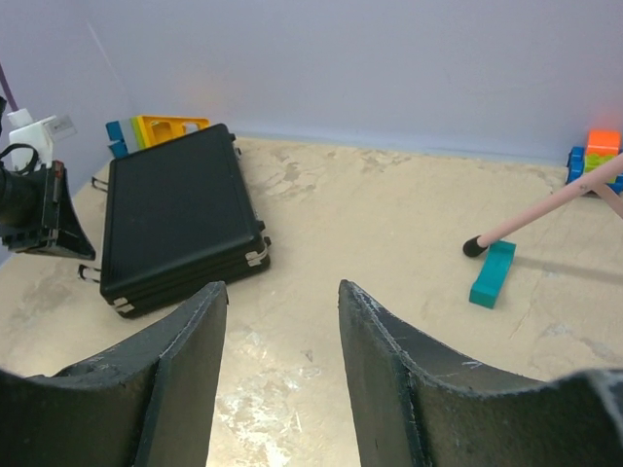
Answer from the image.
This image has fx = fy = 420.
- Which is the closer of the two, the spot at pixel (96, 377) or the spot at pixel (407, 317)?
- The spot at pixel (96, 377)
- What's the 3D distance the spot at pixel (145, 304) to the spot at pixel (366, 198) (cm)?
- 32.7 centimeters
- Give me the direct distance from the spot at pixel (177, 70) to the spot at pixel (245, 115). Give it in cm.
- 15.3 centimeters
